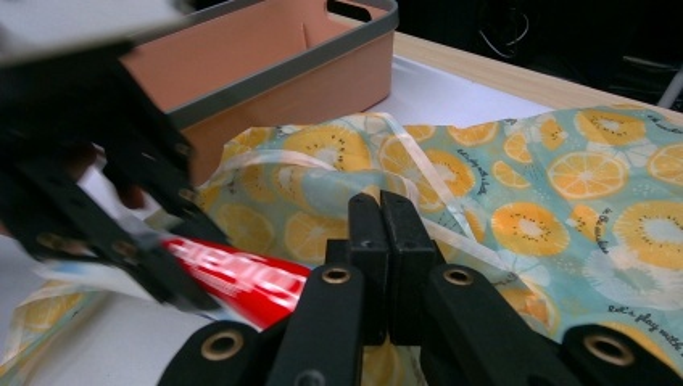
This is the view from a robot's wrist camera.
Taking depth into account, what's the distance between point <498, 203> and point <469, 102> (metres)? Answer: Around 0.142 m, point to point.
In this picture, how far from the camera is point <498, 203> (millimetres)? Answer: Point <498, 203> sits about 250 mm away.
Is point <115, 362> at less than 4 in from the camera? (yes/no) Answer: No.
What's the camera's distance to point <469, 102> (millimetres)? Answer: Estimated at 351 mm.
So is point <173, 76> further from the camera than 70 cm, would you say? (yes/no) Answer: No.
